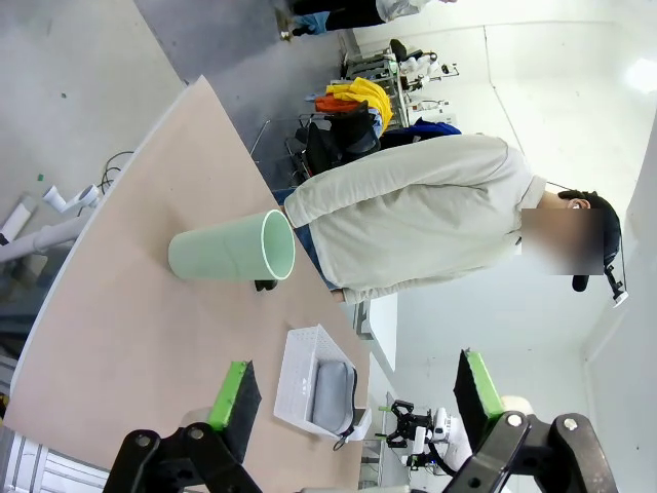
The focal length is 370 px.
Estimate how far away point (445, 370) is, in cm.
355.9
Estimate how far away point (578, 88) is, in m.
4.07
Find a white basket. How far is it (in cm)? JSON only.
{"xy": [309, 346], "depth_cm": 76.6}
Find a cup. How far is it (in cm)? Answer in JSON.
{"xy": [252, 247], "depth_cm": 41.9}
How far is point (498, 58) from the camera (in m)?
4.58
